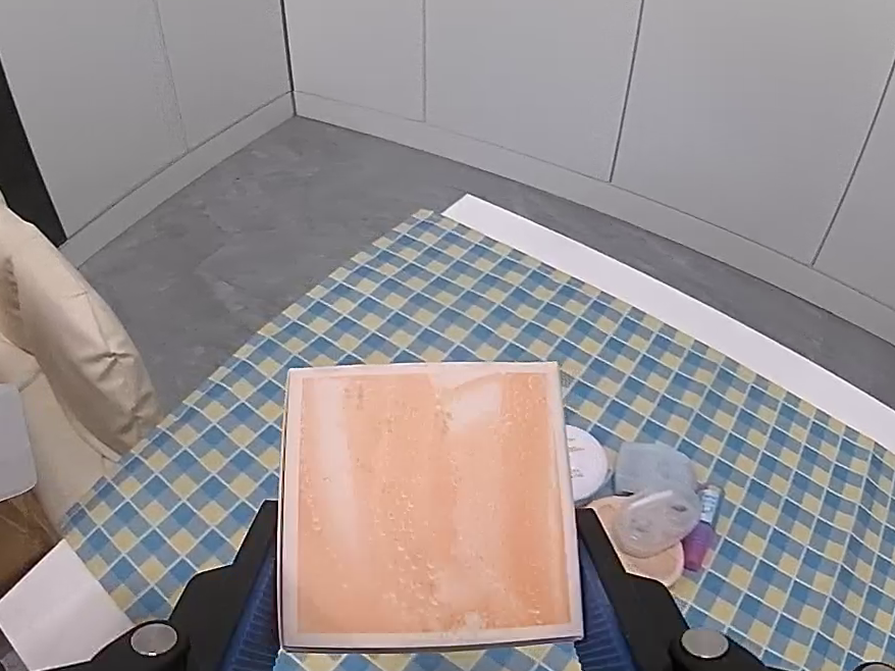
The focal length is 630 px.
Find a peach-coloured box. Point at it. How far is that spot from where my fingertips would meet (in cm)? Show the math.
Where the fingertips would meet: at (426, 532), depth ≈ 12.9 cm
Peach-coloured box: at (426, 481), depth ≈ 10.4 cm
Ahead = object depth - fingertip depth = 10.4 - 12.9 = -2.5 cm
Right of the fingertips ≈ 0.0 cm
Down from the fingertips ≈ -1.6 cm
Total distance = √(ahead² + right² + down²) = √((-2.5)² + 0.0² + (-1.6)²) = 3.0 cm
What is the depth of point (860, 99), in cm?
82.7
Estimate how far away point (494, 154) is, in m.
1.392
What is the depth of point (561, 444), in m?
0.107
